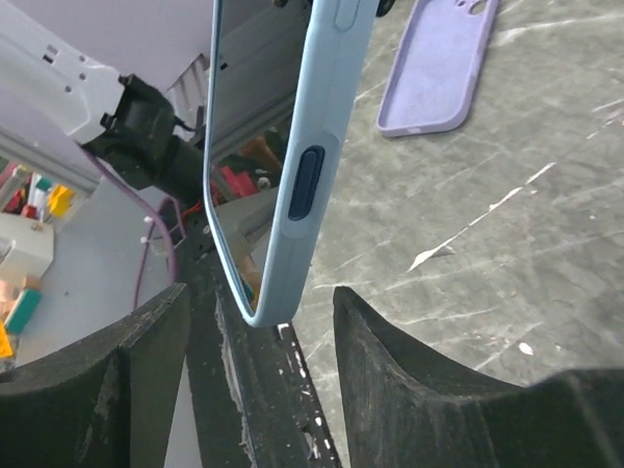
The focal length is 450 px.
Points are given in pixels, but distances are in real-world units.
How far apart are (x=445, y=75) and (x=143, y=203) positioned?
40.9 cm

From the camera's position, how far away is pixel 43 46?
0.359 m

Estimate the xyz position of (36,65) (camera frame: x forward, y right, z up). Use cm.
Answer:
(35.8, -22.9, 14.1)

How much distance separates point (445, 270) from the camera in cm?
30.0

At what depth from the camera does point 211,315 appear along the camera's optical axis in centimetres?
42.1

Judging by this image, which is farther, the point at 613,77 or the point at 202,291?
the point at 202,291

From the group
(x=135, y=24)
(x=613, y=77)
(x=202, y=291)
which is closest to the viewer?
(x=613, y=77)

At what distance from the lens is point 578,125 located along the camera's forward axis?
0.288 metres

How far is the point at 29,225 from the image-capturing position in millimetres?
776

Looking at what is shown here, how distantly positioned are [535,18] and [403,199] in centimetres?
16.2

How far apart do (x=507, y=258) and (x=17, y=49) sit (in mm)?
396

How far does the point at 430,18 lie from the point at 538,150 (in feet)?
0.593

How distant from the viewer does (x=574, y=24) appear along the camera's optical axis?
320mm

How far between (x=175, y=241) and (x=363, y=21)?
47.0 centimetres

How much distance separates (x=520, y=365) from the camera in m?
0.250

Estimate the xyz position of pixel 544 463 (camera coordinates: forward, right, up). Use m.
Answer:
(0.037, 0.018, -0.018)

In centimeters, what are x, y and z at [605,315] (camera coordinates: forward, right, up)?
(23.7, 14.7, -4.1)

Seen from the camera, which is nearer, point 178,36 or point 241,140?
point 241,140

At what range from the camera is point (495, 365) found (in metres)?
0.258

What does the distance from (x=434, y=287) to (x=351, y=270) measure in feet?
0.226

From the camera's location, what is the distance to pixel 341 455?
0.288 meters

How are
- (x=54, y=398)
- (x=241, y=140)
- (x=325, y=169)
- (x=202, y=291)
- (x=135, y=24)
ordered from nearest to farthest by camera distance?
(x=54, y=398)
(x=325, y=169)
(x=241, y=140)
(x=202, y=291)
(x=135, y=24)

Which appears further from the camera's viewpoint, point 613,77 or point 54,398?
point 613,77
